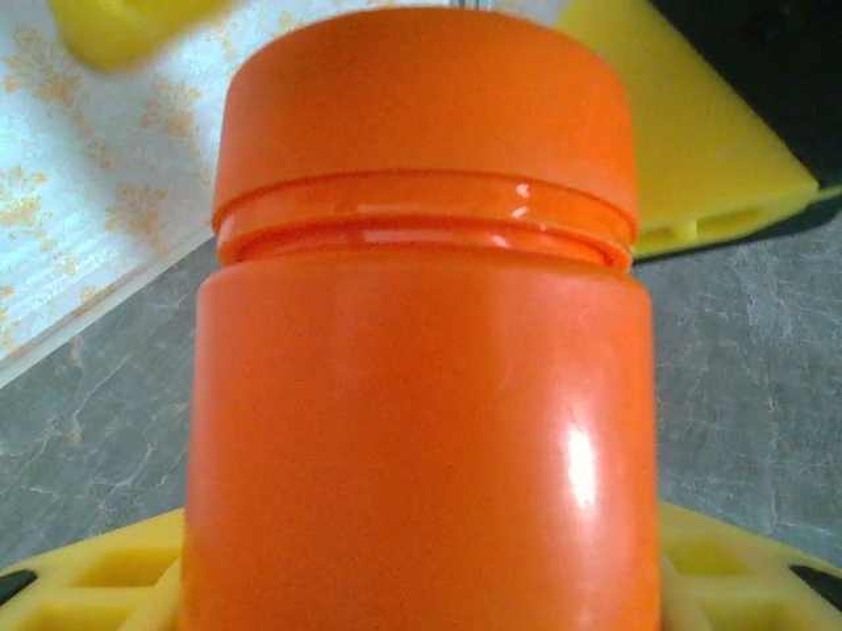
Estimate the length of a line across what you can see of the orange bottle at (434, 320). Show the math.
Real size ≈ 5.2 cm
Edges: (199, 320), (650, 320)
Apparent size = 650 − 199 = 451 px
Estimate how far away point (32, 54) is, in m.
0.350
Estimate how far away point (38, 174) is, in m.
0.383
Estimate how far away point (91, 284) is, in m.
0.449
